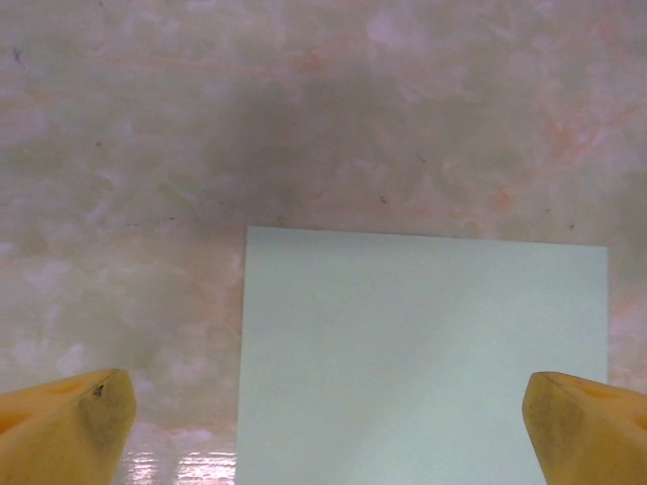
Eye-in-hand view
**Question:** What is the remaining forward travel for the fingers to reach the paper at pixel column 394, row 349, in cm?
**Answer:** around 7.9 cm

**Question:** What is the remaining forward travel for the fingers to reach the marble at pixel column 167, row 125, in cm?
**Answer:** around 12.0 cm

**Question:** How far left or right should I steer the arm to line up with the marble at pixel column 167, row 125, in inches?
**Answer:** left 3.0 in

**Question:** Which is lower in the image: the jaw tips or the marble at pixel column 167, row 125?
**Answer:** the jaw tips

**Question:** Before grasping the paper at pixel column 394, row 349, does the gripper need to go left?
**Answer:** no

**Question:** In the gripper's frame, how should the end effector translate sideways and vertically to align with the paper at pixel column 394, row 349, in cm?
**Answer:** right 3.3 cm and down 7.1 cm

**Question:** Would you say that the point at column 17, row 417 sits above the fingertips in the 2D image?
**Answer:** no

